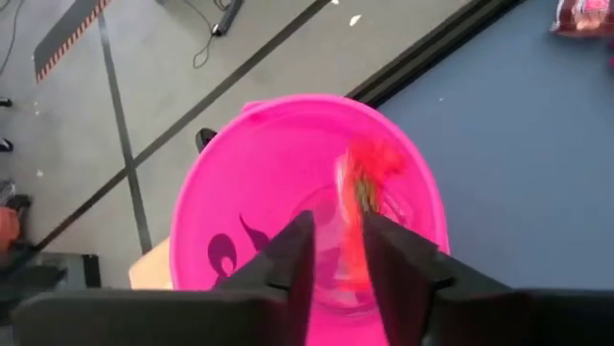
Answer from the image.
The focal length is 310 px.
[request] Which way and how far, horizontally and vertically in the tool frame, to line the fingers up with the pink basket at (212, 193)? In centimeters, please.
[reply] Go 7.3 cm left and 2.4 cm down.
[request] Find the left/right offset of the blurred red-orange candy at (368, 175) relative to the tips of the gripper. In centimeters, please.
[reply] It's 2.3 cm right.
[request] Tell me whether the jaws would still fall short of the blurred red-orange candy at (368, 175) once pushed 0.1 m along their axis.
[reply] No
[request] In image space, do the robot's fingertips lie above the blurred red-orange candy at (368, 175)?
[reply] No.
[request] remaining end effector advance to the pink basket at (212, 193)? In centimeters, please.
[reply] Still 8.8 cm.
